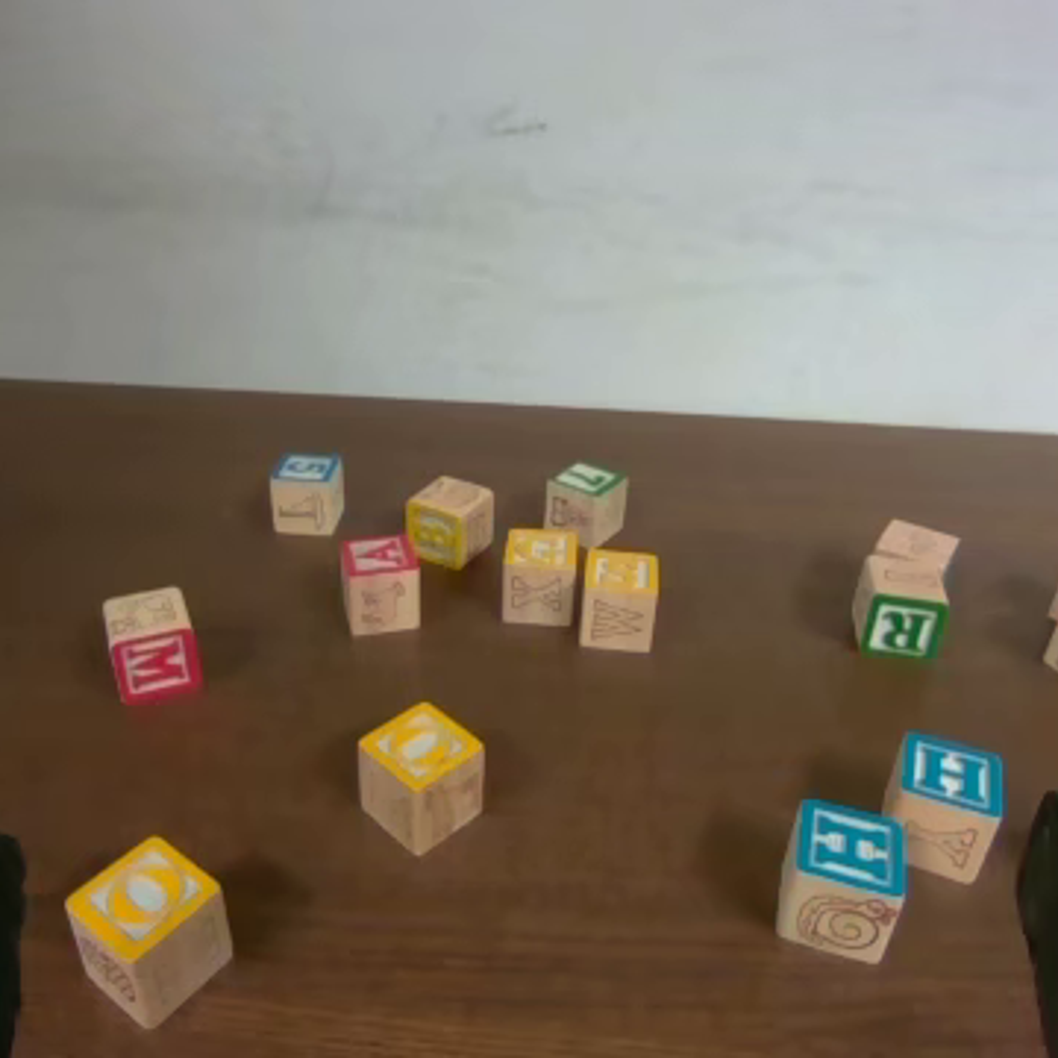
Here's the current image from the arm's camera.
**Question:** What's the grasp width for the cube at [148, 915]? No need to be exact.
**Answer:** 40 millimeters

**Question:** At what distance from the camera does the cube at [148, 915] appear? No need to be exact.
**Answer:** 250 millimeters

